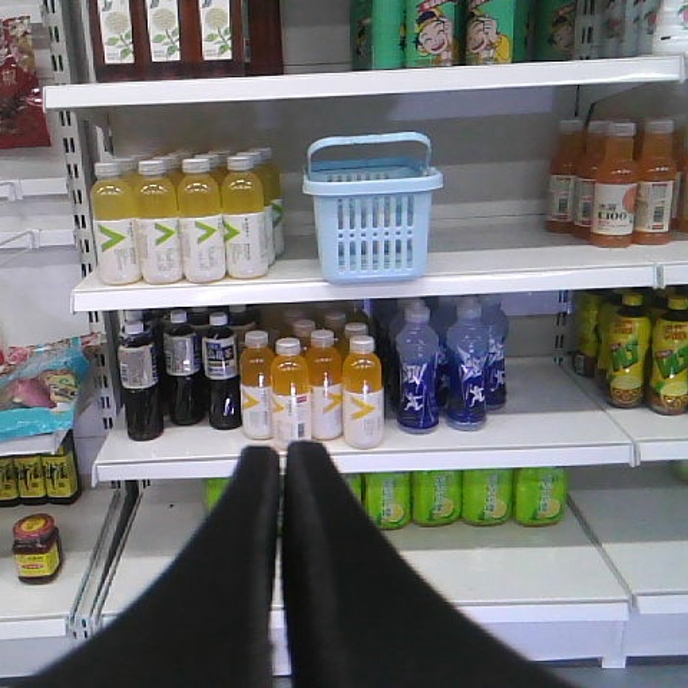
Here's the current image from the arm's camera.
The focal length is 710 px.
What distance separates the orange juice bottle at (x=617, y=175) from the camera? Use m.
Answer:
1.133m
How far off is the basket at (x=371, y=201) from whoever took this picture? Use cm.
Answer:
99.2cm
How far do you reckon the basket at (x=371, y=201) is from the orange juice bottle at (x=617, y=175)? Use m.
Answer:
0.434m
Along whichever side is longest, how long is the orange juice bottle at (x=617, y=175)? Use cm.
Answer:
19.6cm
